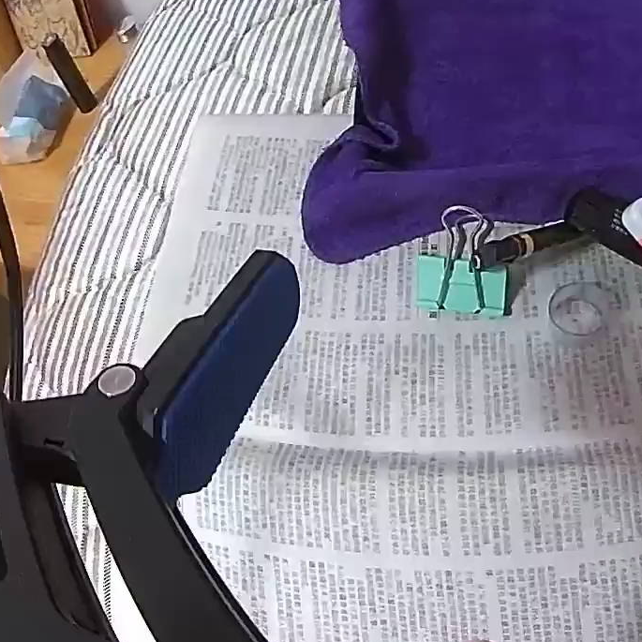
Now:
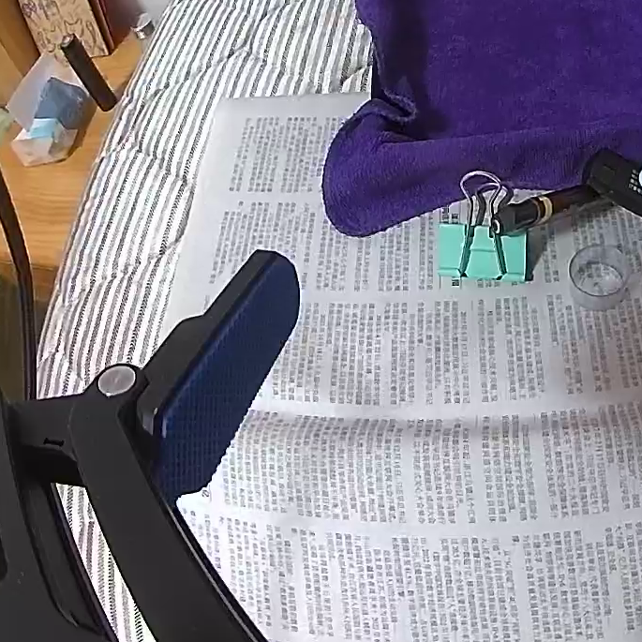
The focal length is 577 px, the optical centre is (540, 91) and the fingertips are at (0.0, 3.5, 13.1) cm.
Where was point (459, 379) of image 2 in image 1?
[435, 412]
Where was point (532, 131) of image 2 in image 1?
[515, 164]
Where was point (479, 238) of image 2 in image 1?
[459, 272]
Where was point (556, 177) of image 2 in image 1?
[538, 212]
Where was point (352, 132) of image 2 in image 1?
[334, 158]
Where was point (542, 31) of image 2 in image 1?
[528, 59]
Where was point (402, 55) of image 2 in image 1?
[386, 79]
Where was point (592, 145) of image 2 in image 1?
[576, 182]
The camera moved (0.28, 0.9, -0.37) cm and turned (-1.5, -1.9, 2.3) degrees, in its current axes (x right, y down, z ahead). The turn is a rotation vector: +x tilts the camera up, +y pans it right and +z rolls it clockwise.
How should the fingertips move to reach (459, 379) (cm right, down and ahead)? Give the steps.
Same point in image 1: (435, 412)
Lens distortion: too large to triangulate
Estimated depth ~ 22.4 cm
Right of the camera ~ -3.5 cm
Down from the camera ~ 12.3 cm
Offset = (right, down, depth) - fingertips = (-3.5, 12.3, 22.4) - (0.0, 3.5, 13.1) = (-3.5, 8.8, 9.3) cm
Between the fingers? no
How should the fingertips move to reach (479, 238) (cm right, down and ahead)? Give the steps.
Same point in image 1: (459, 272)
Lens distortion: too large to triangulate
Estimated depth ~ 25.6 cm
Right of the camera ~ -2.8 cm
Down from the camera ~ 6.7 cm
Offset = (right, down, depth) - fingertips = (-2.8, 6.7, 25.6) - (0.0, 3.5, 13.1) = (-2.8, 3.2, 12.5) cm
Between the fingers? no
